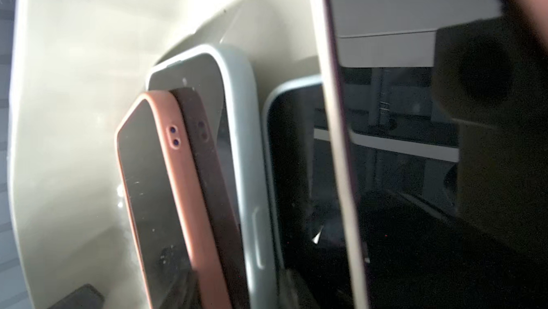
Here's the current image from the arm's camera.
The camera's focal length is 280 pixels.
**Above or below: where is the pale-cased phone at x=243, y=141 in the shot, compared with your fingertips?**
Above

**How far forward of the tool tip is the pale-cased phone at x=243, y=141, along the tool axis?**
Around 1.5 cm

